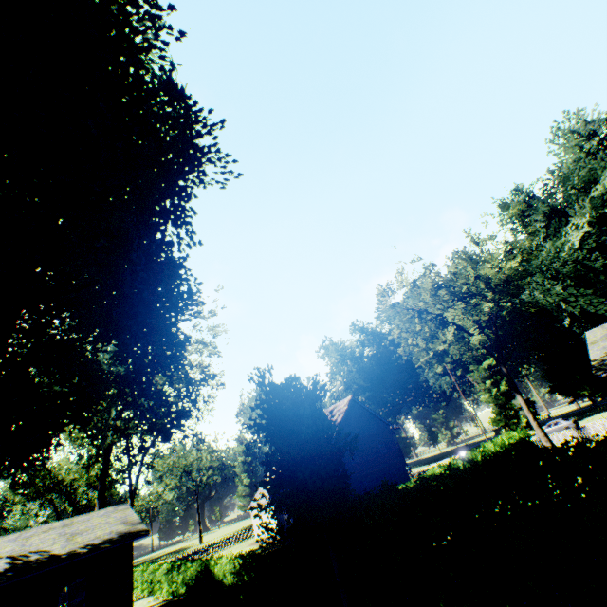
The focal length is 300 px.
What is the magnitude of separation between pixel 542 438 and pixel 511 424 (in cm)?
2306

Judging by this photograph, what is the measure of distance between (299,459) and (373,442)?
2777 cm

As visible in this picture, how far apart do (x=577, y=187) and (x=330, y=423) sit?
5724 centimetres

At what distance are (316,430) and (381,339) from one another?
66.2m

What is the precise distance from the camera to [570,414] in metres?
62.2

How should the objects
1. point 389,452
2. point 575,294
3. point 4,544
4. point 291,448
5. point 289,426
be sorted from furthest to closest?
point 575,294 → point 389,452 → point 4,544 → point 289,426 → point 291,448

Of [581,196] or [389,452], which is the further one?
[581,196]

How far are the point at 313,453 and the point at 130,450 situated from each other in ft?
84.1

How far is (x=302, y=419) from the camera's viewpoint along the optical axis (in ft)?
38.6

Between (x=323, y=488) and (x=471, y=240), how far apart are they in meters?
29.3

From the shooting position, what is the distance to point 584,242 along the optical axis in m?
41.5

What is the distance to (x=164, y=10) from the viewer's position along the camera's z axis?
9016mm

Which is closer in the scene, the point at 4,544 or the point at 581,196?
the point at 4,544

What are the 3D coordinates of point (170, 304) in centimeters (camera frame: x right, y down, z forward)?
(-638, 7, 1454)

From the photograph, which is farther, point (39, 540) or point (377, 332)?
point (377, 332)

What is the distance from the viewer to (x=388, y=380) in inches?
3071

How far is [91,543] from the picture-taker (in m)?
15.6

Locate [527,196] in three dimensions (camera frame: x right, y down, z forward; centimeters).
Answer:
(4067, -1935, 5503)

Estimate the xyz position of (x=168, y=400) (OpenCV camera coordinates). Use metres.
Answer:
(-15.82, 11.38, 35.53)

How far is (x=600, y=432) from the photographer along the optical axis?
29.0 metres

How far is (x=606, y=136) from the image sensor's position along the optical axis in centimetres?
4247

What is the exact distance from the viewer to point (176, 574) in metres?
22.8

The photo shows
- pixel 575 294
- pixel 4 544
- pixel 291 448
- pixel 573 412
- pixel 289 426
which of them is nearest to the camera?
pixel 291 448
